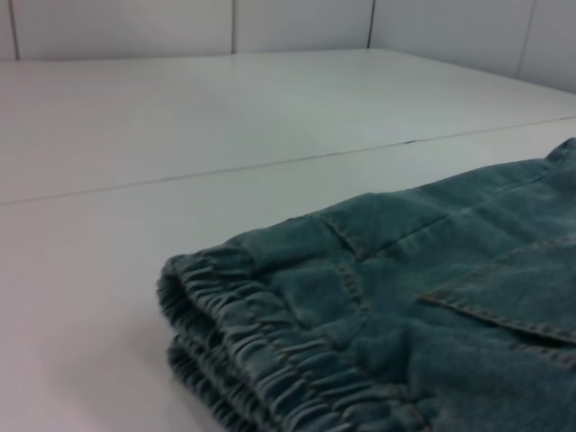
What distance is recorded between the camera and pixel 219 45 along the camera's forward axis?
1068 mm

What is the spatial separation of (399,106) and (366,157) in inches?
9.65

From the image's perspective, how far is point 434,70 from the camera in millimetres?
1071

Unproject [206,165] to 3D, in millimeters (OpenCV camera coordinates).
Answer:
(-71, -50, 516)

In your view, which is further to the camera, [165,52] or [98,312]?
[165,52]

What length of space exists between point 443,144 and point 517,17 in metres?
0.588

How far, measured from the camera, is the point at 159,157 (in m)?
0.526

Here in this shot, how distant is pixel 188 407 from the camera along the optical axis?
23.8 cm

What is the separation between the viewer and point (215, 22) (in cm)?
104.7

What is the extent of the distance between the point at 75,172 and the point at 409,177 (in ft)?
0.993

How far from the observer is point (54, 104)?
672 millimetres

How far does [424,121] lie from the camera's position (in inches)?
28.19

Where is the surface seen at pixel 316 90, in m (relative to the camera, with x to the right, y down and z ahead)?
(0.053, -0.198, 0.847)

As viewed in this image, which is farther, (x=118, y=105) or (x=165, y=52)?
(x=165, y=52)

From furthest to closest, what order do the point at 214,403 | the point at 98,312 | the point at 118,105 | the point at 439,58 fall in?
the point at 439,58 > the point at 118,105 > the point at 98,312 > the point at 214,403

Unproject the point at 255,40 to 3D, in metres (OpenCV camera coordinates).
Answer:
(-0.054, -0.360, 1.110)

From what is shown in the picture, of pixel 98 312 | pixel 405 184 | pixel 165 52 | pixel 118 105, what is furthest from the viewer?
pixel 165 52

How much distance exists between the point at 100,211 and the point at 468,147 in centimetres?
41.3

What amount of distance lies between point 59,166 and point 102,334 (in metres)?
0.259

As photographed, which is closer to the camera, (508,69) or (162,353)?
(162,353)

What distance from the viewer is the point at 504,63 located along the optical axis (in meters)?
1.099

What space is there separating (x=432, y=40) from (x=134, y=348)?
1.121m

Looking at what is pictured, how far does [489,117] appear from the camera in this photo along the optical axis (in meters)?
0.756
